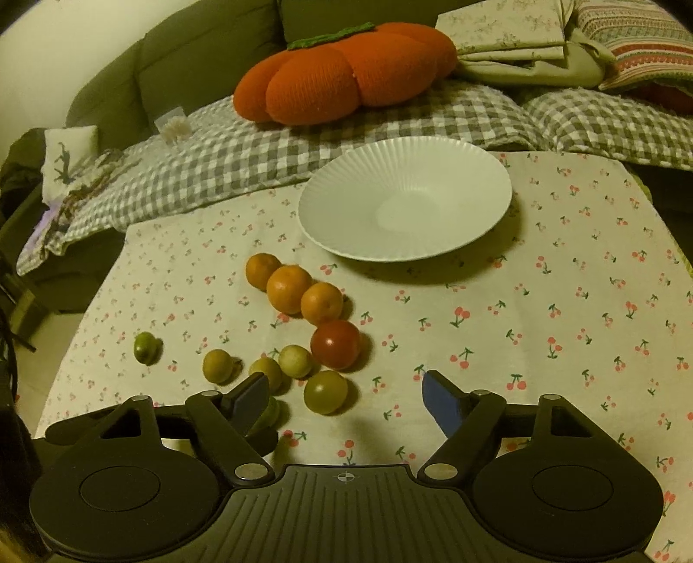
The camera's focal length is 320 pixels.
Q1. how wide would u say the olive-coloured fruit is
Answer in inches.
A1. Just about 1.2 inches.

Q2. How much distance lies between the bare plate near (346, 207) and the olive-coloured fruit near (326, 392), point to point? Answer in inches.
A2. About 8.0 inches apart.

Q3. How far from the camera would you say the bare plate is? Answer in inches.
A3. The camera is 13.1 inches from the bare plate.

